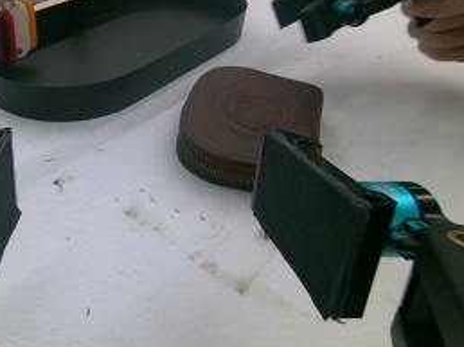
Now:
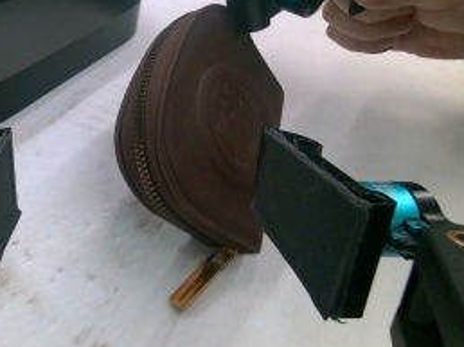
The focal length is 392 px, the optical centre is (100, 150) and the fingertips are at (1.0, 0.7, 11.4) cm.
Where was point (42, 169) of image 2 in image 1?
[160, 142]
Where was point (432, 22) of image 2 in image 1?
out of view
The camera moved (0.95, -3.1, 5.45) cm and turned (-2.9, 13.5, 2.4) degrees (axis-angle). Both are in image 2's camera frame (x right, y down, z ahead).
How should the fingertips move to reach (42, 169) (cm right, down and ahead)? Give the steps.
Same point in image 1: (160, 142)
Lens distortion: small
Without the rotation = (160, 142) rotated by (2.9, -13.5, -2.4) degrees = (66, 122)
Shift in y = 122 − 169 = -47 px
Pixels from centre = 122 − 150 = -28 px
Depth = (focal length × move down − pixels from centre × move ahead) / shift = (392 × (-3.1) − (-28) × 5.45) / (-47) = (-1215.2 − (-152.6)) / (-47) = -1062.6 / (-47) = 22.6 cm
Right of the camera = (x − centre x) × depth / focal length = (42 − 100) × 22.6 / 392 = -3.3 cm
Down from the camera = (y − centre y) × depth / focal length = (169 − 150) × 22.6 / 392 = 1.1 cm
From the fingertips = (right, down, depth) − fingertips = (-3.3, 1.1, 22.6) − (1.0, 0.7, 11.4) = (-4.3, 0.4, 11.2) cm
Is that point where the fingertips would close? no
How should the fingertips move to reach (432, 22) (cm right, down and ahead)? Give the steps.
Same point in image 1: out of view, so can't triangulate
Estimated depth ≈ 22.7 cm
Right of the camera ≈ 19.4 cm
Down from the camera ≈ -7.5 cm
From the fingertips = (right, down, depth) − fingertips = (19.4, -7.5, 22.7) − (1.0, 0.7, 11.4) = (18.4, -8.2, 11.3) cm
Is that point where the fingertips would close? no
